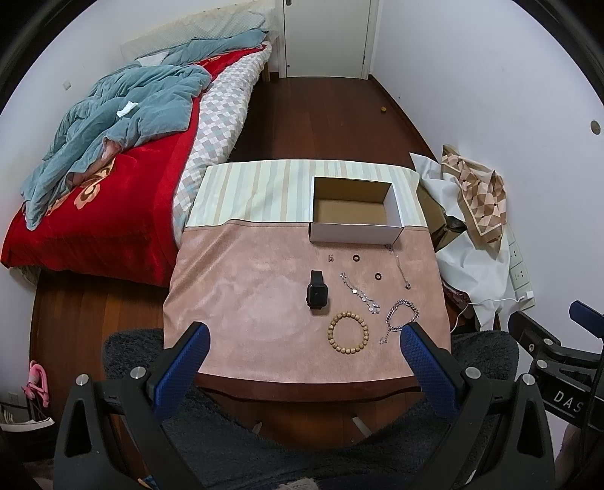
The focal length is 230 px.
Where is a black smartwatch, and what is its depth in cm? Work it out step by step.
Pixel: (317, 288)
Opposite edges: (316, 309), (318, 270)
Apparent size = √((318 - 316)² + (309 - 270)²) = 39 px
Physical size ≈ 7.0 cm
Distance from the camera = focal length × physical size / apparent size = 230 × 7.0 / 39 = 41.3 cm
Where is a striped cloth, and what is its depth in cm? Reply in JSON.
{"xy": [265, 191], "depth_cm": 53.1}
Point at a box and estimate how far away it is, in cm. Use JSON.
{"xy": [351, 210], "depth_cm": 51.6}
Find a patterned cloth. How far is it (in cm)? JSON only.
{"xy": [223, 106], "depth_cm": 72.7}
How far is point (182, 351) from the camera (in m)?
0.082
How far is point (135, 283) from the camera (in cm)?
89.8
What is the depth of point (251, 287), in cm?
43.5
